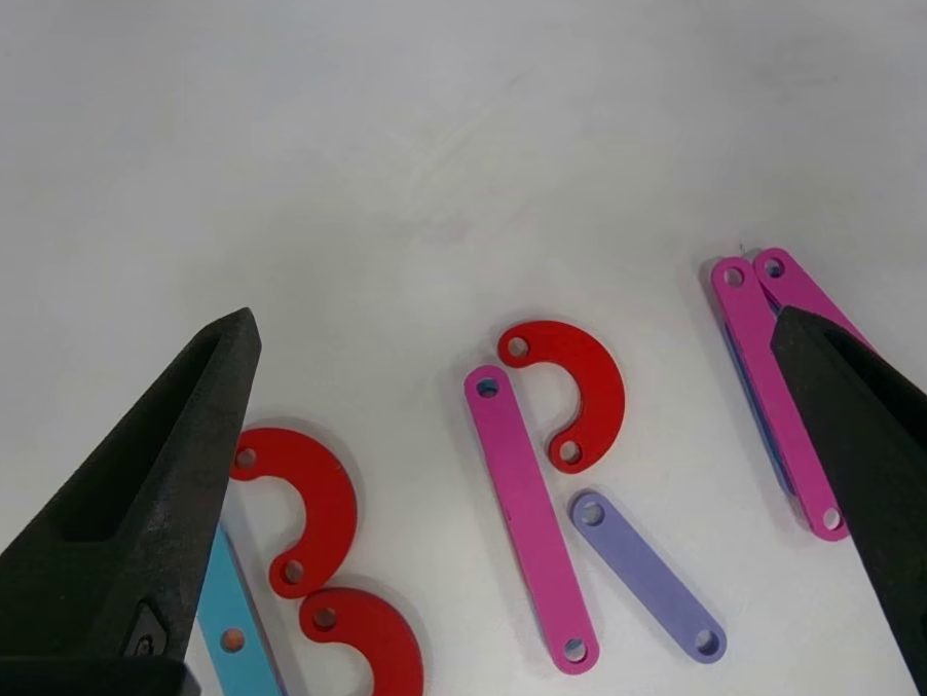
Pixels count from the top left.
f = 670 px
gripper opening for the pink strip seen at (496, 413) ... 2.1 cm.
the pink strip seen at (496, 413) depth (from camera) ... 28.1 cm.
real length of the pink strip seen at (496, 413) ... 13.1 cm.
